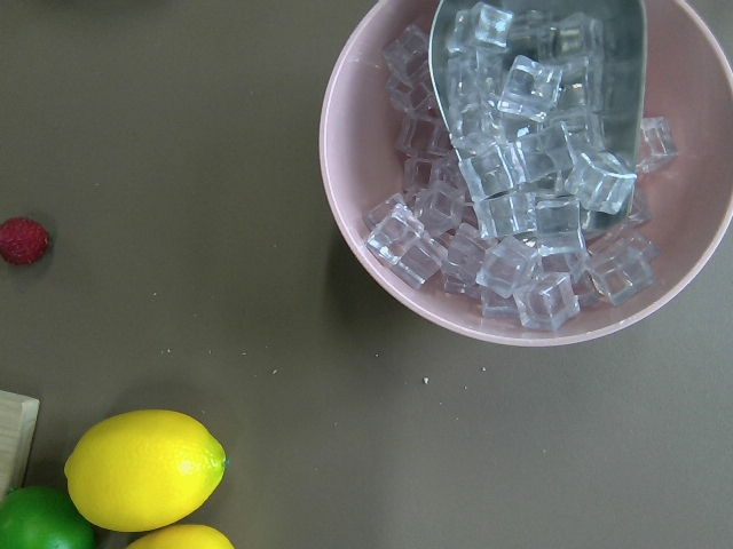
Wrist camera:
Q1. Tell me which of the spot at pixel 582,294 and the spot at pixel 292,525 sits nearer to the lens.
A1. spot at pixel 582,294

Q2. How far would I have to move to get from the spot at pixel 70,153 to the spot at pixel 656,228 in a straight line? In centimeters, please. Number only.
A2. 38.2

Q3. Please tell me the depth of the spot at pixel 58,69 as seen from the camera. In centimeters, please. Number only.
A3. 38.0

